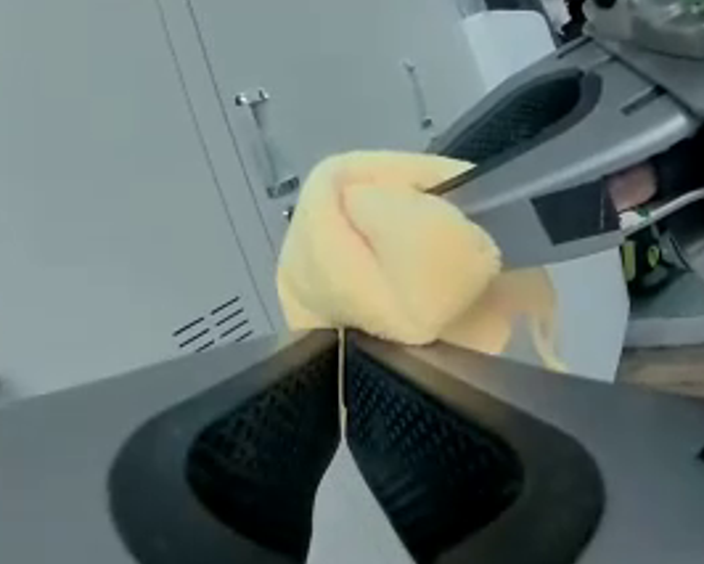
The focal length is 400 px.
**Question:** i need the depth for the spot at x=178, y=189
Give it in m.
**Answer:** 0.32 metres.

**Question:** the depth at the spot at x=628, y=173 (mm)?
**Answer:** 96 millimetres.

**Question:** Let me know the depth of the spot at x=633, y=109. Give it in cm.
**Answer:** 9 centimetres.

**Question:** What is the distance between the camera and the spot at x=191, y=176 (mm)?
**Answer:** 325 millimetres.

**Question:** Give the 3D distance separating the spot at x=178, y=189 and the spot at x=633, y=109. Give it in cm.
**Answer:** 32 centimetres.

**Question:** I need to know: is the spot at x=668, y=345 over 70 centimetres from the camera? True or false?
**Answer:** True.

